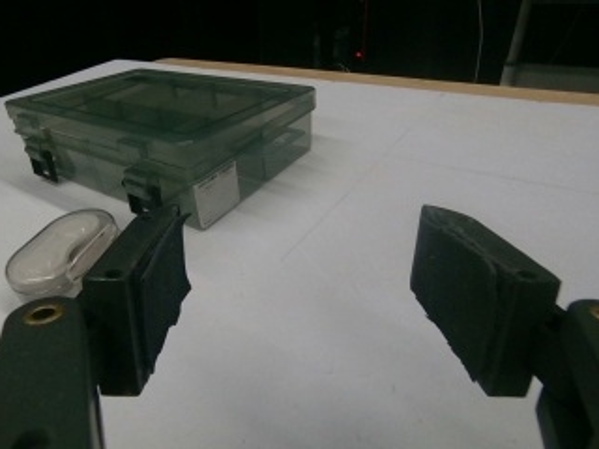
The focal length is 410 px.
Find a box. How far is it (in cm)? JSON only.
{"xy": [163, 137], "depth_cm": 21.3}
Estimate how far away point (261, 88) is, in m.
0.309
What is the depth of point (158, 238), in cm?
8.5
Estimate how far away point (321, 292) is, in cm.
18.7
